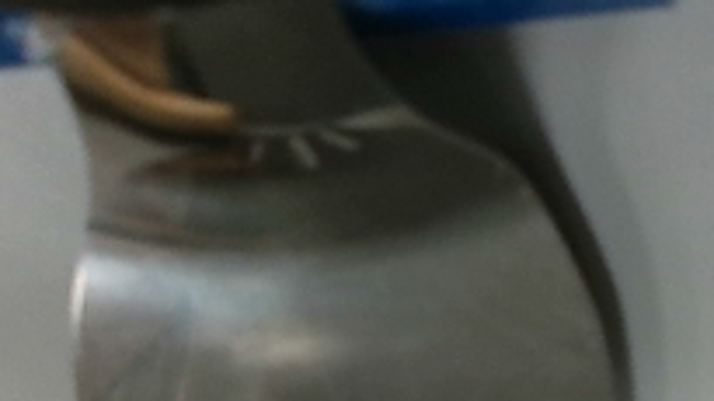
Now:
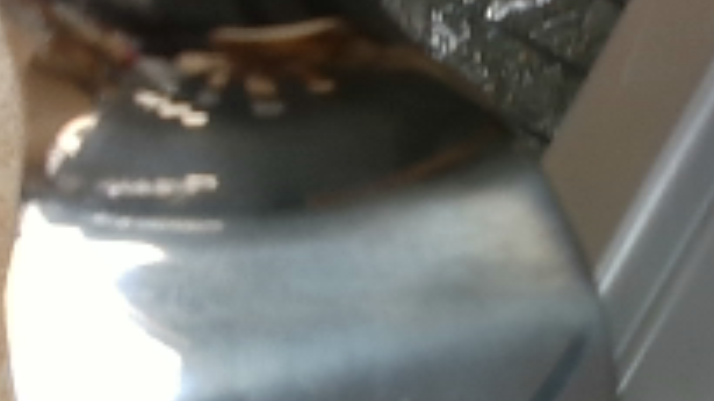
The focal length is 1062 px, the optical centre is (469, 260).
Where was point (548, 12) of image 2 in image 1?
out of view
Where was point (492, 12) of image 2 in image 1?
out of view
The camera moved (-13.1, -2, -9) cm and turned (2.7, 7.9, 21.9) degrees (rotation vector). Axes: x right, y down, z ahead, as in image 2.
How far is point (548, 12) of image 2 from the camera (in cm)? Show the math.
Same point in image 1: out of view, so can't triangulate
Depth ≈ 29.9 cm
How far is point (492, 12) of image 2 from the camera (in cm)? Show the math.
Same point in image 1: out of view, so can't triangulate
Depth ≈ 29.5 cm
